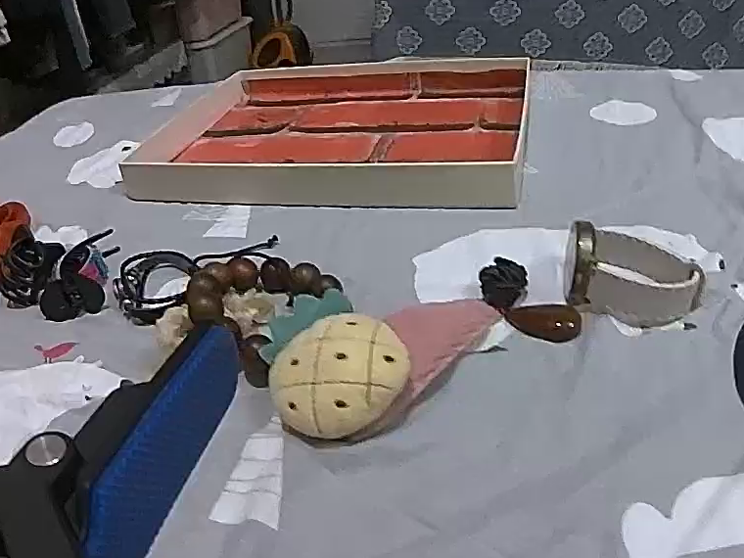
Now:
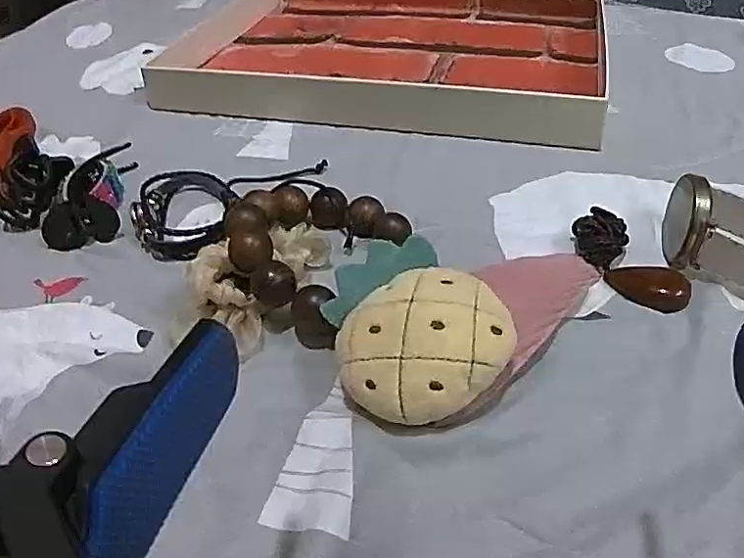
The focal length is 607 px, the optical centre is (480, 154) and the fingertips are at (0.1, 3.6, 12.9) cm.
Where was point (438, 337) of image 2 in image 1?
[341, 366]
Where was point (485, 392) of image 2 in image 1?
[387, 410]
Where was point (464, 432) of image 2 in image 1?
[373, 444]
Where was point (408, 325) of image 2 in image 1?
[319, 357]
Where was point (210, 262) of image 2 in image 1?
[173, 320]
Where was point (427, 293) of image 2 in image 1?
[335, 332]
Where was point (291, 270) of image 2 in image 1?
[238, 324]
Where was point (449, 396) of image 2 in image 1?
[353, 413]
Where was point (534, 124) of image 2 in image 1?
[456, 190]
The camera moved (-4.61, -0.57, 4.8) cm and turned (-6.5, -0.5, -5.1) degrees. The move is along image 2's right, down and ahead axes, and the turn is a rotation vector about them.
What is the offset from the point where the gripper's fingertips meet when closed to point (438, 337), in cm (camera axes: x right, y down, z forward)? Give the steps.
Match in image 1: (341, 366)
Lens distortion: too large to triangulate
Depth by eye ≈ 18.8 cm
Right of the camera ≈ -1.3 cm
Down from the camera ≈ 5.9 cm
Offset = (right, down, depth) - fingertips = (-1.3, 5.9, 18.8) - (0.1, 3.6, 12.9) = (-1.4, 2.3, 5.9) cm
Between the fingers? no
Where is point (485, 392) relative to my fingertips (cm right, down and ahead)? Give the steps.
Match in image 1: (387, 410)
Lens distortion: too large to triangulate
Depth by eye ≈ 19.9 cm
Right of the camera ≈ 0.2 cm
Down from the camera ≈ 8.2 cm
Offset = (right, down, depth) - fingertips = (0.2, 8.2, 19.9) - (0.1, 3.6, 12.9) = (0.1, 4.6, 7.0) cm
Between the fingers? no
